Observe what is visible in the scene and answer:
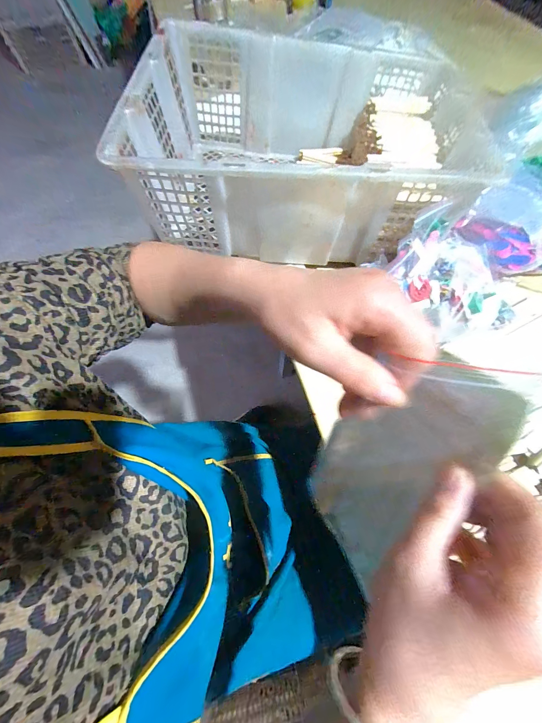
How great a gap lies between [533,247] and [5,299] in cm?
60.6

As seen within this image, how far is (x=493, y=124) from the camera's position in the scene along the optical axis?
543 millimetres

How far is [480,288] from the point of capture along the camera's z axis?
402mm

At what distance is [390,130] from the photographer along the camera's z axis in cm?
43.9

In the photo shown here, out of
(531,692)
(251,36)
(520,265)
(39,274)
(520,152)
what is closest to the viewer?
(39,274)

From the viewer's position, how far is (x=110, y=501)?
0.725 ft

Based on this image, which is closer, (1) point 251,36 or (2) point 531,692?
(2) point 531,692

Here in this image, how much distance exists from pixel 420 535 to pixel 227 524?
24.1cm

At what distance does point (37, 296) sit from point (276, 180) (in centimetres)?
27.3

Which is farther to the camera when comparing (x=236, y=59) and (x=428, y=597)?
(x=236, y=59)

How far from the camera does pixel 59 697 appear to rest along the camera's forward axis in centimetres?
14.7

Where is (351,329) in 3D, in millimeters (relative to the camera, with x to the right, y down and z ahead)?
(46, -18, 155)

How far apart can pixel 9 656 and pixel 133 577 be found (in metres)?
0.09

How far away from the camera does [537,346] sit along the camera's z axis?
383 millimetres

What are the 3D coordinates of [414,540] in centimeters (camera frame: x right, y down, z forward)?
(7.8, 9.8, 14.7)

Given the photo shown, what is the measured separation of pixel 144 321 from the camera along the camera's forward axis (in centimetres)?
31.9

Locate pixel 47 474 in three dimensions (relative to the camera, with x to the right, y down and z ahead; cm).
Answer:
(-15.4, 7.8, 18.7)

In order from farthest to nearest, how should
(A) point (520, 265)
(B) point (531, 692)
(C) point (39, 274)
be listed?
(A) point (520, 265), (B) point (531, 692), (C) point (39, 274)

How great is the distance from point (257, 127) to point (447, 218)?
0.44 m

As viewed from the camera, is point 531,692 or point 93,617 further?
point 531,692

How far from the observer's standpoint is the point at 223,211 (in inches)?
14.98

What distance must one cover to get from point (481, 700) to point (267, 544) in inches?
9.93

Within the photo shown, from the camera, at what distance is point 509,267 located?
0.41 meters
